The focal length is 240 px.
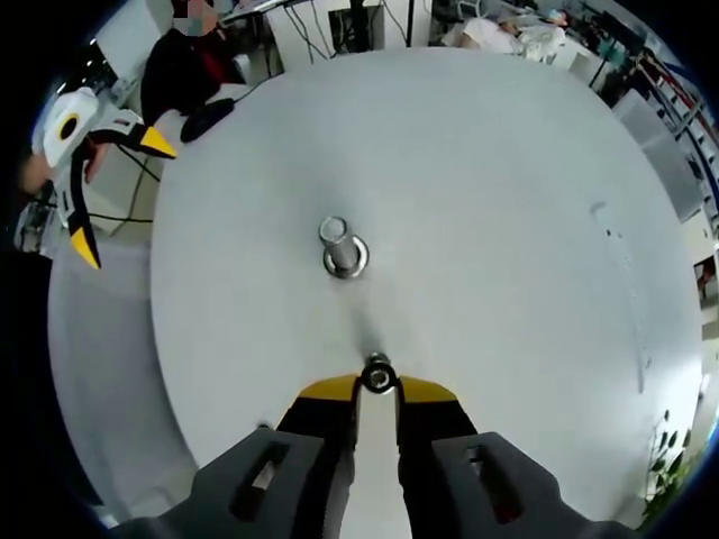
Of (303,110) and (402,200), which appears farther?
(303,110)

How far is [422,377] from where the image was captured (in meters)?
0.17

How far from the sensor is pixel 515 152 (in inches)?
9.02

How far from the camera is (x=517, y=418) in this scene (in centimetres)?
15.6

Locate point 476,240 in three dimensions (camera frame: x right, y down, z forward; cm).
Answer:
(10.0, -3.1, 20.1)

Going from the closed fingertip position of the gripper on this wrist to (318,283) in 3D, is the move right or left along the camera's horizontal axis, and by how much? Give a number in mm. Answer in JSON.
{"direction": "left", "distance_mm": 45}

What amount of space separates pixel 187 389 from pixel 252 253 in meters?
0.17

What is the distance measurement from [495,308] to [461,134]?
0.676 feet

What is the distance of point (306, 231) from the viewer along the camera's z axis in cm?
21.2

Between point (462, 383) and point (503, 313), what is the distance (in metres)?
0.07

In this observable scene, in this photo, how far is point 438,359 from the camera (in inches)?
6.96

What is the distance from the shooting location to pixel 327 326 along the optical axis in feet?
0.62

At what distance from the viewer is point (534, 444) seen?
14.5 centimetres

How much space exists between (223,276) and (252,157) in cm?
15.1

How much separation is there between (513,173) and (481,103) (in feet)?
0.46

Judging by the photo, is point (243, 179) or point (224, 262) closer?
point (224, 262)

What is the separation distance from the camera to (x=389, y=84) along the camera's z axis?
10.66 inches

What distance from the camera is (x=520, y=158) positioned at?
0.23 meters

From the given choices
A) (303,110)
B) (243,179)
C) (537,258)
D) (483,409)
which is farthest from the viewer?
(303,110)

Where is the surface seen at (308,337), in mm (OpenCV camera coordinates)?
(-48, 51, 187)

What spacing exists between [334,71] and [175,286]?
40.1 cm

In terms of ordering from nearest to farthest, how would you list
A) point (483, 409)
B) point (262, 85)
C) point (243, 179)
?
point (483, 409) → point (243, 179) → point (262, 85)

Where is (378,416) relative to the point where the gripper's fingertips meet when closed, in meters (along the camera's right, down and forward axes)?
(0.004, 0.051, 0.042)

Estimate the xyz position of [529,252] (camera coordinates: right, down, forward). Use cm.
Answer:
(15.9, -2.2, 19.5)

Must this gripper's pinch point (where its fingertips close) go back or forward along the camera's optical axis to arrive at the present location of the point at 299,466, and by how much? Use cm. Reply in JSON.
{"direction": "back", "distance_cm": 7.8}

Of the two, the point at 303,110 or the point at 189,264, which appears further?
the point at 303,110

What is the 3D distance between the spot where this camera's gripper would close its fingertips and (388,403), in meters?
0.06
